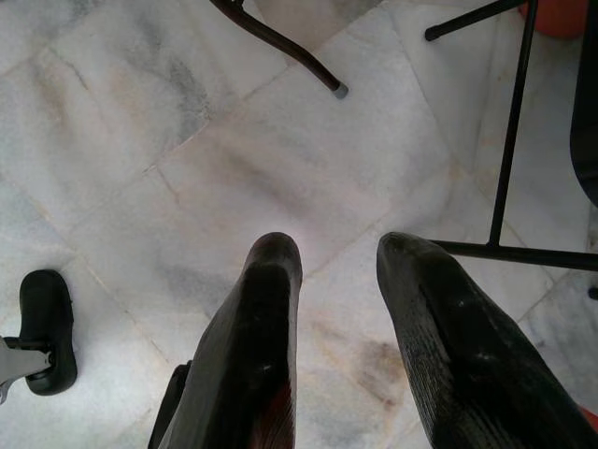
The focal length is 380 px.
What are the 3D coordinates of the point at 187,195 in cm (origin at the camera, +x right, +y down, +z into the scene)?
(-19.6, -4.5, 66.0)

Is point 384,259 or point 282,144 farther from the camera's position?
point 282,144

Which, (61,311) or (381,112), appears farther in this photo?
(381,112)

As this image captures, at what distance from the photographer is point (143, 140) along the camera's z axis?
659 millimetres

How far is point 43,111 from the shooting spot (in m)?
0.65

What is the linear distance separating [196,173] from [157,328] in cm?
27.4

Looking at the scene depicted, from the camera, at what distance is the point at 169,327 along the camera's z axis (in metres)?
0.64

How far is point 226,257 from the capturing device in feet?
2.17

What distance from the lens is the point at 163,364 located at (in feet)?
2.09

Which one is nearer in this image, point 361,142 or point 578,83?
point 578,83

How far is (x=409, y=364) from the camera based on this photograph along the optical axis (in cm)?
8.3

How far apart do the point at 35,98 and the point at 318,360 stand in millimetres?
667

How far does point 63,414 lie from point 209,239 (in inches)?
14.44

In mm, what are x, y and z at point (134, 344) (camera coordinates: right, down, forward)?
(-279, 207, 634)

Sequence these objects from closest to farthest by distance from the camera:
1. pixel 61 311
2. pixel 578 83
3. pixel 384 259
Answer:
pixel 384 259
pixel 578 83
pixel 61 311

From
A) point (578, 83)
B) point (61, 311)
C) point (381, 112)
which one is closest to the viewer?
point (578, 83)

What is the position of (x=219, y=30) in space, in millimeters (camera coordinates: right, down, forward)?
(-148, -350, 687)

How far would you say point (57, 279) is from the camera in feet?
2.03

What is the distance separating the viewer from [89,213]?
640 mm

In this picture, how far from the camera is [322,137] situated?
0.69 meters

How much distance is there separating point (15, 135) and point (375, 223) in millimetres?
642

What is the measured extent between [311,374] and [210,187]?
0.37 meters

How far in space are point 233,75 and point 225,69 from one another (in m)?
0.02
